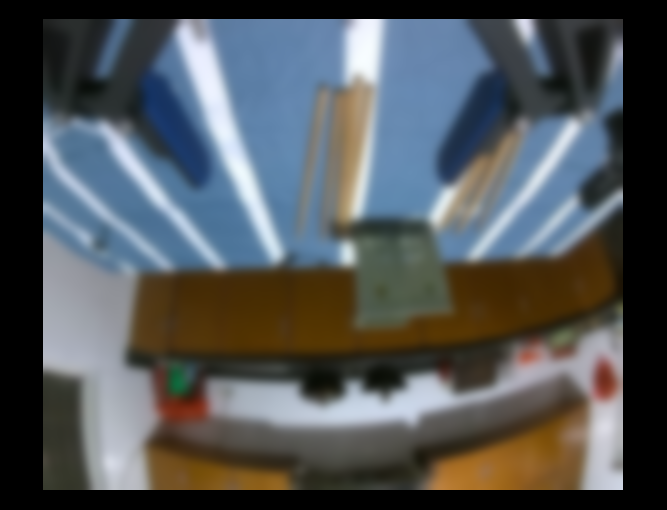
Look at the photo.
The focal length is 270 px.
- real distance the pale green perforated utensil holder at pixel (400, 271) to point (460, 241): 0.18 metres.
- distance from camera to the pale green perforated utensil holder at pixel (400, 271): 0.37 metres.
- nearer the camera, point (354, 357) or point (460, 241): Point (460, 241).
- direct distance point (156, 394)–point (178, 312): 0.78 metres.
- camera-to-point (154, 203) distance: 0.33 metres.
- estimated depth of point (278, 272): 1.66 metres.
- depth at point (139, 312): 1.54 metres.
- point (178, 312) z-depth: 1.54 metres.
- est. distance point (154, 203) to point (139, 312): 1.71 metres.
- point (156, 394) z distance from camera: 1.56 metres.
